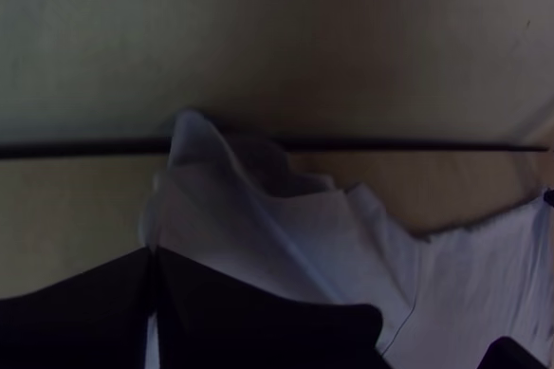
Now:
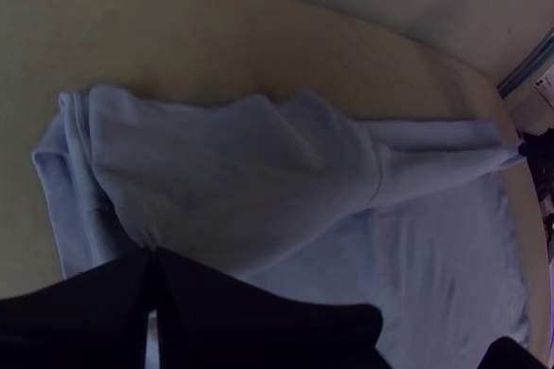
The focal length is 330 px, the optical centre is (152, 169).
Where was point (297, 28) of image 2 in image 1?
[400, 209]
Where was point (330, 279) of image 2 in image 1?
out of view
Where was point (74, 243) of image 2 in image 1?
out of view
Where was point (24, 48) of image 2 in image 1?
out of view
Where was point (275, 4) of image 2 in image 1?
[375, 161]
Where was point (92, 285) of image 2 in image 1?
on the gripper
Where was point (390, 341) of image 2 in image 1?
out of view
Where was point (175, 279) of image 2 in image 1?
on the gripper
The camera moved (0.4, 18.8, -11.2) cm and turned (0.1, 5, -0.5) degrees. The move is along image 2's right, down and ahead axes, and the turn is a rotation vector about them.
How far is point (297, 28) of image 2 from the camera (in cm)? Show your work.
Match in image 1: (400, 209)
Lens distortion: too large to triangulate
Depth by eye ≈ 31.5 cm
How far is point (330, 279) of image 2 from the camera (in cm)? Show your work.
Match in image 1: out of view, so can't triangulate
Depth by eye ≈ 19.9 cm
